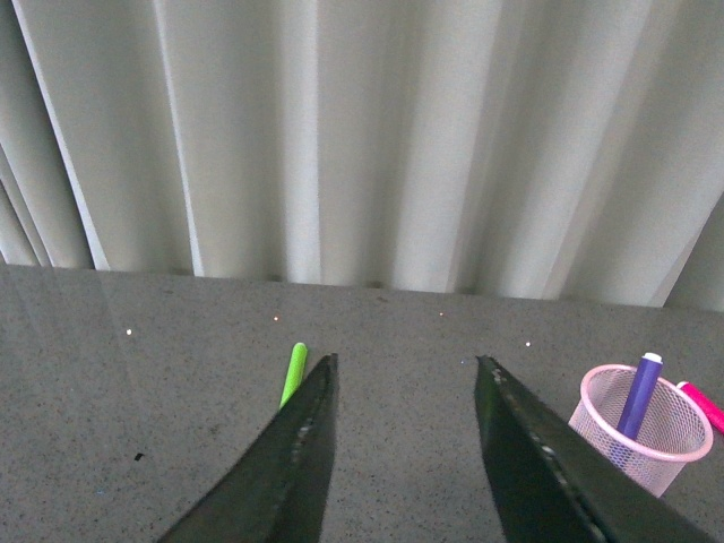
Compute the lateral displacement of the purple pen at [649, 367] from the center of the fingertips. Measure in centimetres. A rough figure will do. right by 22 cm
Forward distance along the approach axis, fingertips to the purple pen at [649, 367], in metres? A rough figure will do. 0.20 m
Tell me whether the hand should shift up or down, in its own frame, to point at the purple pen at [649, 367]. down
